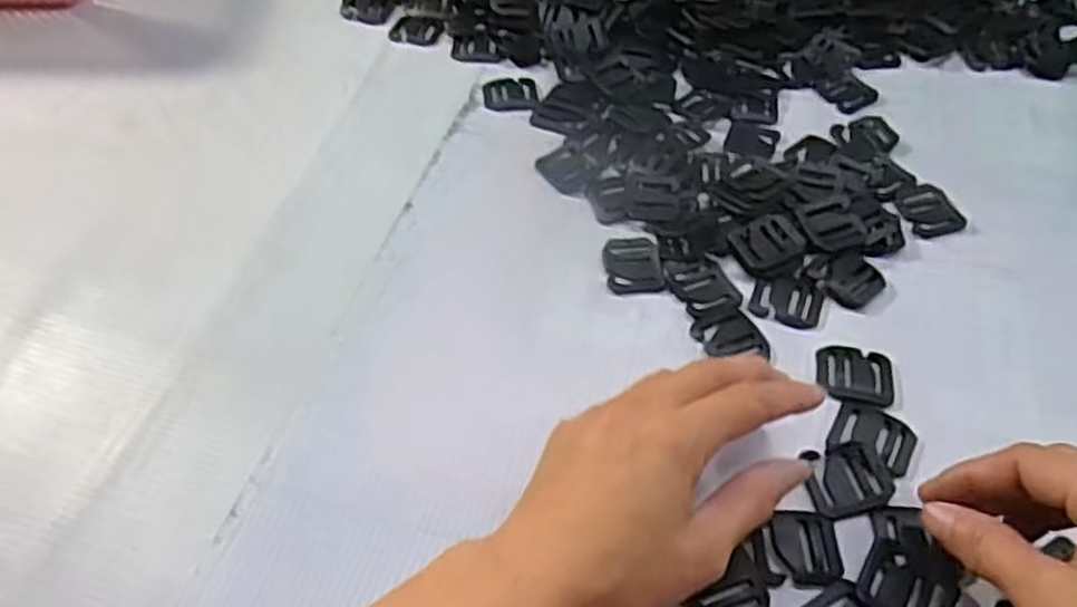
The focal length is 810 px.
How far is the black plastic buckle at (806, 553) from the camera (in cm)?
32.6
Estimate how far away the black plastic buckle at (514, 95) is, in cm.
52.7
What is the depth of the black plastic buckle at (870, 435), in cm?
35.9
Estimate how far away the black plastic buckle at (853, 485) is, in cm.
34.6
